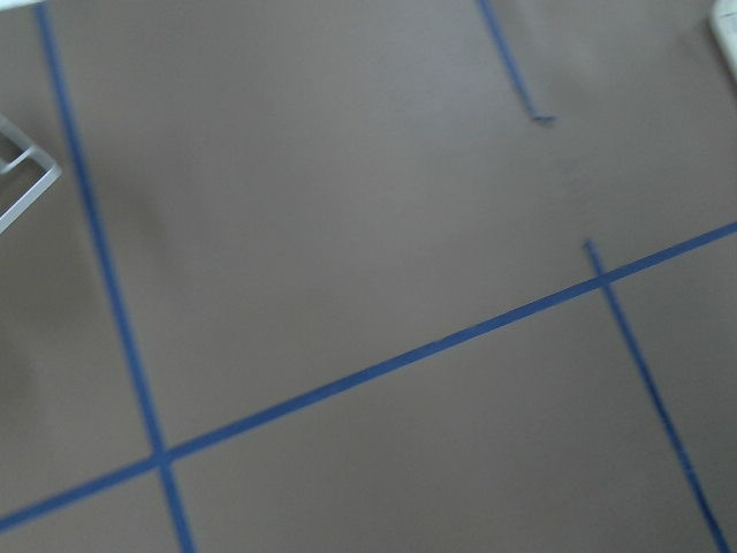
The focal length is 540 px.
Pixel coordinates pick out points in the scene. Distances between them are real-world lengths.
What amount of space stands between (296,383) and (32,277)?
21.9cm

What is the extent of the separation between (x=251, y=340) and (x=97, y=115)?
0.746 feet

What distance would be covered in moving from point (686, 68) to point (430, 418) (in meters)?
0.425

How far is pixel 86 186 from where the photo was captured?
43.1cm

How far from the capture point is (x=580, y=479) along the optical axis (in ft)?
1.430

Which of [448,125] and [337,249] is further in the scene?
[448,125]

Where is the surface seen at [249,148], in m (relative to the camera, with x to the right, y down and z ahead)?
(-0.102, -0.112, 0.455)

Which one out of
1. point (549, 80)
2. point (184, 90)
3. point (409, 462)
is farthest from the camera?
point (549, 80)

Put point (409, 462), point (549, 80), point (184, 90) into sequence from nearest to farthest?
point (409, 462)
point (184, 90)
point (549, 80)

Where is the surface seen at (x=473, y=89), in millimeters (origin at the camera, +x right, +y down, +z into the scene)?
(96, -175, 491)

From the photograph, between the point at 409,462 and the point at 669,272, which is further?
the point at 669,272

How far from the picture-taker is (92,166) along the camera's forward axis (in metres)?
0.435

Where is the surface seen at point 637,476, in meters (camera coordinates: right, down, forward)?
(0.222, 0.163, 0.442)

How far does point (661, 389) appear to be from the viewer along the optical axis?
1.504 feet

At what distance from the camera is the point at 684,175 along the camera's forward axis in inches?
19.73

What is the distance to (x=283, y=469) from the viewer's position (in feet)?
1.343

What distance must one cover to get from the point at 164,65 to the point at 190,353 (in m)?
0.248

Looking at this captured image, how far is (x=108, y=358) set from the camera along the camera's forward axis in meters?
0.408

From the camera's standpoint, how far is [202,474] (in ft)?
1.317

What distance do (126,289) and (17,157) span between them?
0.457ft

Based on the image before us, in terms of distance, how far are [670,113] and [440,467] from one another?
15.59 inches

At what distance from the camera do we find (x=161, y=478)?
15.63 inches
